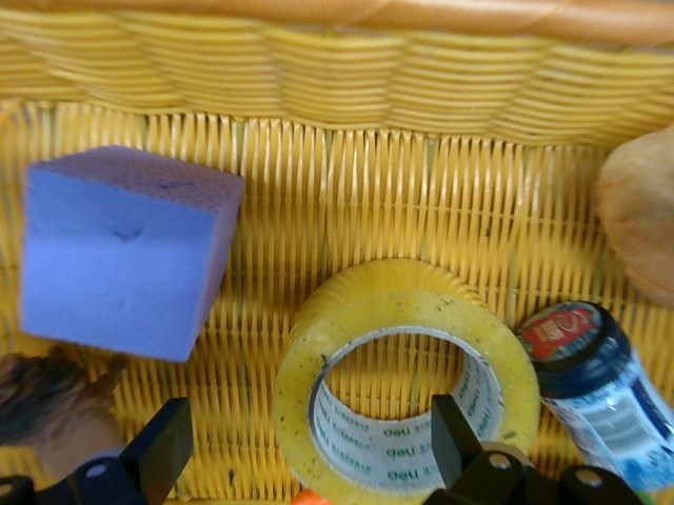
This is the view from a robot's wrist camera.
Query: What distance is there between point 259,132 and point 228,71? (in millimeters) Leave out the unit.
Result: 41
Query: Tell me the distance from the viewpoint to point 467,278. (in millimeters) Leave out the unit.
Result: 204
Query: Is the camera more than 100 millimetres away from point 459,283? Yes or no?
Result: Yes.
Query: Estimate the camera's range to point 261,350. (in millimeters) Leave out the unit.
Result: 216
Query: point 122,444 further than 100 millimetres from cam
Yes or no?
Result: Yes.
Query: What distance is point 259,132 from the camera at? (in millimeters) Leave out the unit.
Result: 184
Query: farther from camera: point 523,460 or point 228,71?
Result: point 228,71
